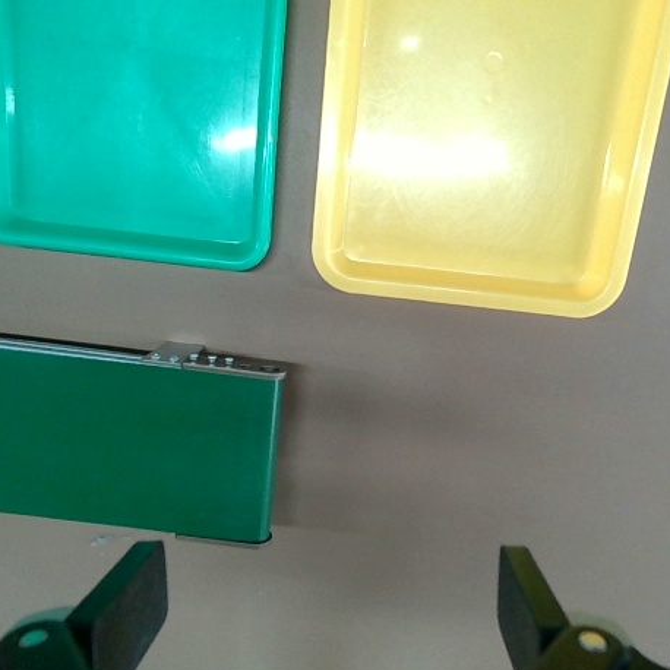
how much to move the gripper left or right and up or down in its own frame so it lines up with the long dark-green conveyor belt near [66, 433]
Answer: left 24.4 centimetres / down 4.2 centimetres
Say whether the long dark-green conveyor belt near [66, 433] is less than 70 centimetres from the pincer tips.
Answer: yes
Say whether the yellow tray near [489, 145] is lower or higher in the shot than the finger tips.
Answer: higher
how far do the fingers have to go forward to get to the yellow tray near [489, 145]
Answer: 33.4 centimetres
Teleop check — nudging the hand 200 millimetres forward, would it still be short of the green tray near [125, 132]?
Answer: yes
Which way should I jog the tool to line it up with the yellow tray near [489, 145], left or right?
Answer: right
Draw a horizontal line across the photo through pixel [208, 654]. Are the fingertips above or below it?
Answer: above
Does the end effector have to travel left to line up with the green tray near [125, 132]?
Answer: yes
